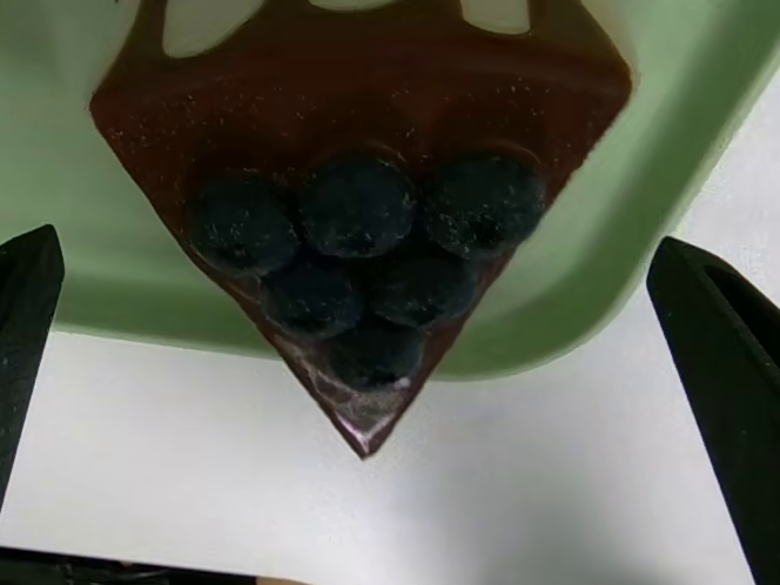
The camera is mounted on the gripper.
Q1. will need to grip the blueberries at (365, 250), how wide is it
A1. Around 1.5 cm across.

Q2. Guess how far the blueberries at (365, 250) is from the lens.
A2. The camera is 10.1 cm from the blueberries at (365, 250).

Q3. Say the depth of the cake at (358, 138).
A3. Estimated at 9.7 cm.

